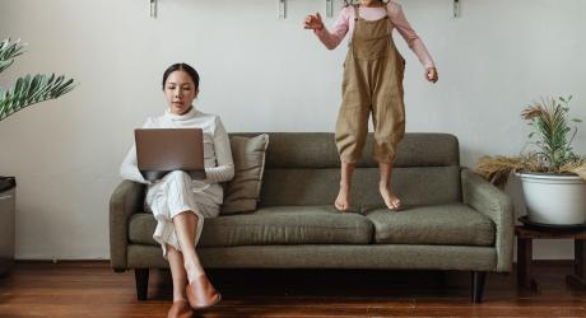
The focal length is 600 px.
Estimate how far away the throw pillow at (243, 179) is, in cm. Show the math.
Opposite edges: (250, 135), (240, 213)
Actual size ≈ 38.5 cm
Size in pixels = √((250 − 240)² + (213 − 135)²) = 79 px
Distance = focal length × actual size / size in pixels = 600 × 38.5 / 79 = 292.4 cm
